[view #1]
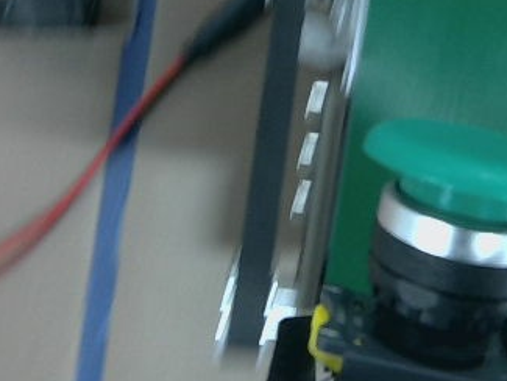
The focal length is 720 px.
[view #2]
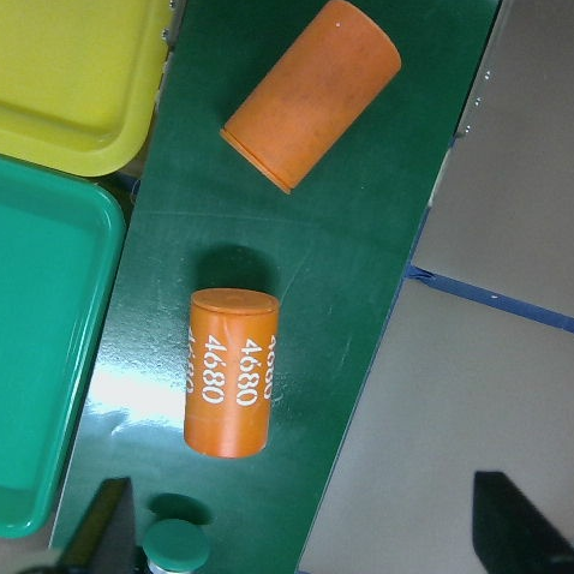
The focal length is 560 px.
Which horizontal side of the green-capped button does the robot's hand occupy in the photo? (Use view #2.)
Right

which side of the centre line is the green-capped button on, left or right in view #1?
Right

